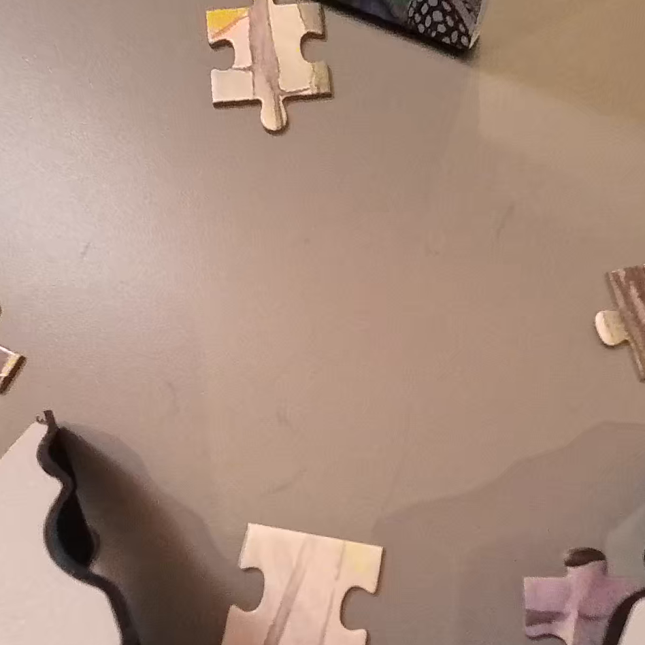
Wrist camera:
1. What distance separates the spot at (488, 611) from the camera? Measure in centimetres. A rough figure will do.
Looking through the camera, the spot at (488, 611) is about 12 centimeters away.
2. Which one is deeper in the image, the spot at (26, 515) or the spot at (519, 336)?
When the spot at (519, 336) and the spot at (26, 515) are compared by camera distance, the farther is the spot at (519, 336).
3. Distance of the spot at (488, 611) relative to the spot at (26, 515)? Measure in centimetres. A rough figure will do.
The segment joining the spot at (26, 515) and the spot at (488, 611) has a length of 10 centimeters.
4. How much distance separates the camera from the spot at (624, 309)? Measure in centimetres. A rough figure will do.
The picture puts the spot at (624, 309) at a depth of 15 centimeters.
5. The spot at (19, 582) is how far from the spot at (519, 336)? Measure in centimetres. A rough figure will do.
The spot at (519, 336) and the spot at (19, 582) are 12 centimeters apart.
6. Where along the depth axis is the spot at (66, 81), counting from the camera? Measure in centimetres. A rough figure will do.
From the viewpoint of this photo, the spot at (66, 81) is 19 centimeters away.
